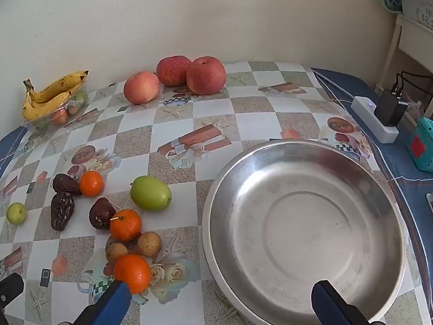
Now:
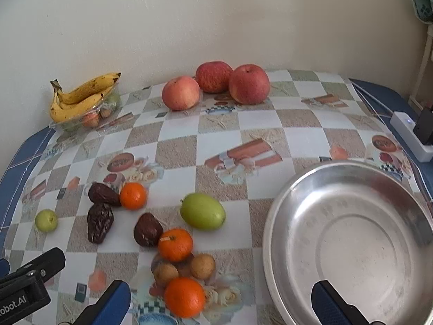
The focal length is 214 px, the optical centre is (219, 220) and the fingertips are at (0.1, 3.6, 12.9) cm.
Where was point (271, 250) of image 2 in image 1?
[211, 227]
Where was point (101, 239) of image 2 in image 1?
[62, 225]
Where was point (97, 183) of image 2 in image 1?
[60, 174]
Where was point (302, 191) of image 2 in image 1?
[245, 170]
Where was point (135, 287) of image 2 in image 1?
[91, 268]
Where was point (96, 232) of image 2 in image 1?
[58, 219]
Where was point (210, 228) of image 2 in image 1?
[158, 209]
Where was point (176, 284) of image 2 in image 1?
[123, 261]
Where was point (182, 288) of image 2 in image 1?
[128, 264]
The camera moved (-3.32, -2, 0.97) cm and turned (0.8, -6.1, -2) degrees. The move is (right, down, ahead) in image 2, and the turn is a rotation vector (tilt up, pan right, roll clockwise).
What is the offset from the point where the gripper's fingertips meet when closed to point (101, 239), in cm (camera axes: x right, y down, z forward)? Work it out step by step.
In image 1: (62, 225)
Lens distortion: too large to triangulate
Estimated depth ≈ 23.3 cm
Right of the camera ≈ -14.6 cm
Down from the camera ≈ 2.3 cm
From the fingertips = (right, down, depth) - fingertips = (-14.6, 2.3, 23.3) - (0.1, 3.6, 12.9) = (-14.7, -1.3, 10.4) cm
Between the fingers? no
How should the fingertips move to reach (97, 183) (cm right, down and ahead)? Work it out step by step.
In image 1: (60, 174)
Lens distortion: too large to triangulate
Estimated depth ≈ 25.3 cm
Right of the camera ≈ -16.7 cm
Down from the camera ≈ -5.0 cm
From the fingertips = (right, down, depth) - fingertips = (-16.7, -5.0, 25.3) - (0.1, 3.6, 12.9) = (-16.8, -8.6, 12.4) cm
Between the fingers? no
